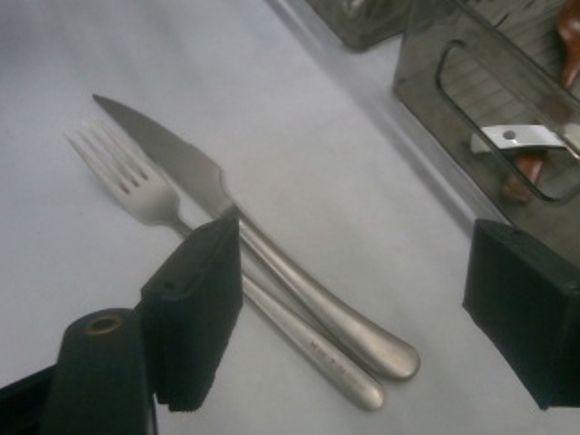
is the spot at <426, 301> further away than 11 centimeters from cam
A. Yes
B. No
A.
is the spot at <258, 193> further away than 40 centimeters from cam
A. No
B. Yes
A.
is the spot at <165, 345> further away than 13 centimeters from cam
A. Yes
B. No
B.
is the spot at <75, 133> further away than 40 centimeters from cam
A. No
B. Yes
A.
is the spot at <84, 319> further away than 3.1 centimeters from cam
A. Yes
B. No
A.
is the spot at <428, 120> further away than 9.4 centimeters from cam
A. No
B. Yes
B.
